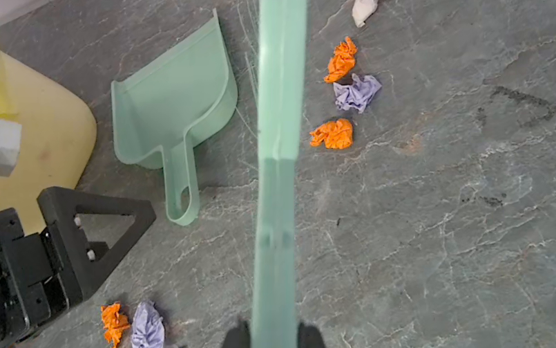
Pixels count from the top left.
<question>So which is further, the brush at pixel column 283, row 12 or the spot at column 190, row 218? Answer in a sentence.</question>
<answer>As for the brush at pixel column 283, row 12 and the spot at column 190, row 218, the farther away is the spot at column 190, row 218.</answer>
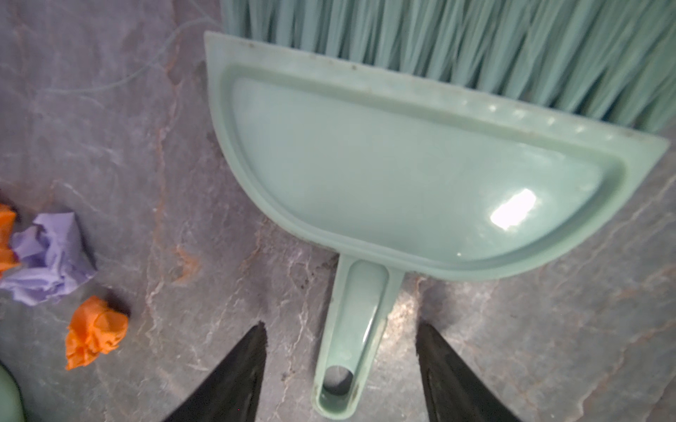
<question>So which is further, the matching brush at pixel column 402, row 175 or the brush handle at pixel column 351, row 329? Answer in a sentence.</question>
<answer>As for the matching brush at pixel column 402, row 175 and the brush handle at pixel column 351, row 329, the farther away is the brush handle.</answer>
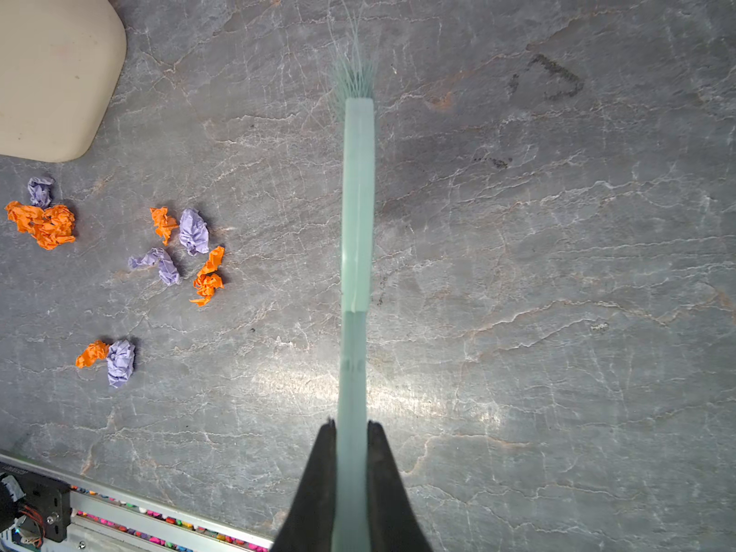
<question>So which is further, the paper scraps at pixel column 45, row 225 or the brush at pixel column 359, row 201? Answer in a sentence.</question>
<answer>As for the paper scraps at pixel column 45, row 225 and the brush at pixel column 359, row 201, the farther away is the paper scraps.</answer>
